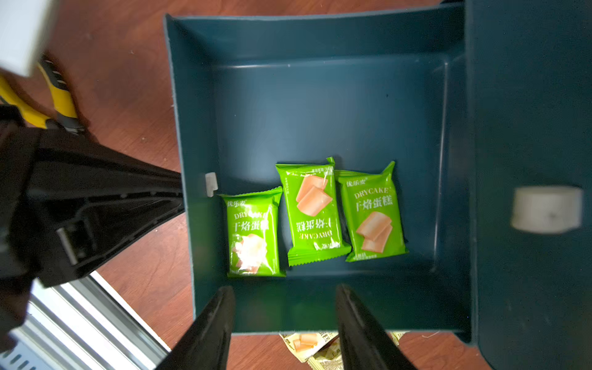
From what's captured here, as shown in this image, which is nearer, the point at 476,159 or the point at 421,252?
the point at 476,159

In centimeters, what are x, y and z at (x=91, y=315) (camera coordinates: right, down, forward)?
(-24.2, 15.3, 25.6)

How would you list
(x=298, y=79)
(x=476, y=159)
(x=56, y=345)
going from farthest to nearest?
(x=56, y=345), (x=298, y=79), (x=476, y=159)

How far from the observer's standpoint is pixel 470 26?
0.105 meters

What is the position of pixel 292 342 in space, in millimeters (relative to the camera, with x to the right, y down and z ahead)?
(7, 188, 262)

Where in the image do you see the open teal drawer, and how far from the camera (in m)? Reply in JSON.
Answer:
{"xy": [319, 42], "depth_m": 0.150}

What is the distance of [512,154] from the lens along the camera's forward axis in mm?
98

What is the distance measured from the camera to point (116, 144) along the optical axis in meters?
0.233

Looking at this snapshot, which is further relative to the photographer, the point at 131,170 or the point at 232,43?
the point at 232,43

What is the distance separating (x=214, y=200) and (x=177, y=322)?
0.202m

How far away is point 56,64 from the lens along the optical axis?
8.56 inches

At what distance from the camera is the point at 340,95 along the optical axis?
179mm

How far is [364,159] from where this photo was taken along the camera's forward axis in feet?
0.602

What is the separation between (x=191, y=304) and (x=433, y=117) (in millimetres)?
331

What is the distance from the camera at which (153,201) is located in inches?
5.58

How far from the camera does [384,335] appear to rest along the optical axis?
69 millimetres

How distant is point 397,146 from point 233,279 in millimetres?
181

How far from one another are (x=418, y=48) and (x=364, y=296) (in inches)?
7.45
